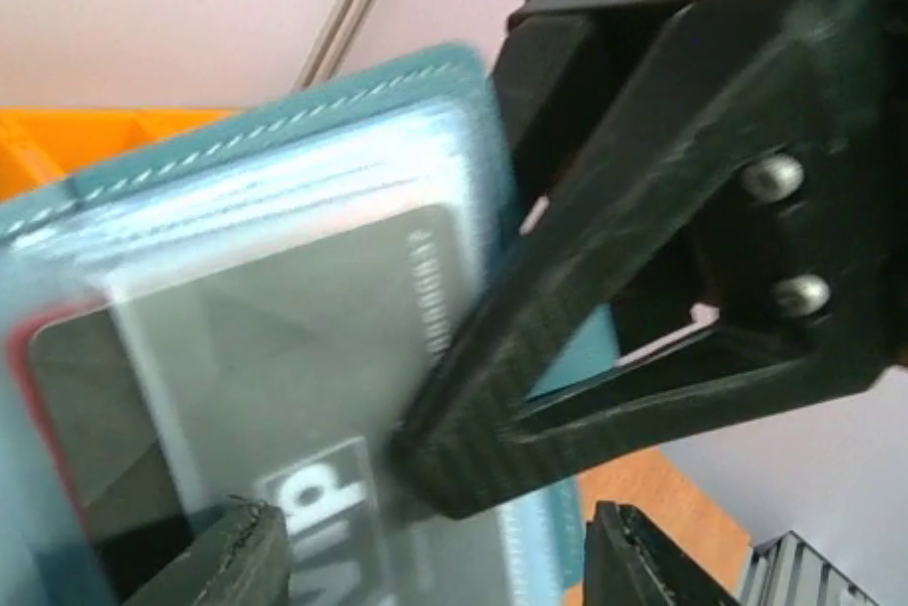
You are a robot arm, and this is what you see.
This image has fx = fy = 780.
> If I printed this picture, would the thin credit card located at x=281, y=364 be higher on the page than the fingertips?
yes
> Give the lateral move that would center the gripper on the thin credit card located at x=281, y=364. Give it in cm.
left 1.9 cm
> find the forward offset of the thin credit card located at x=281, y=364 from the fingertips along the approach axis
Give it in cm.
1.0 cm
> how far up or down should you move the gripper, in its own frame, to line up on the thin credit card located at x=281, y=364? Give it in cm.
up 2.0 cm
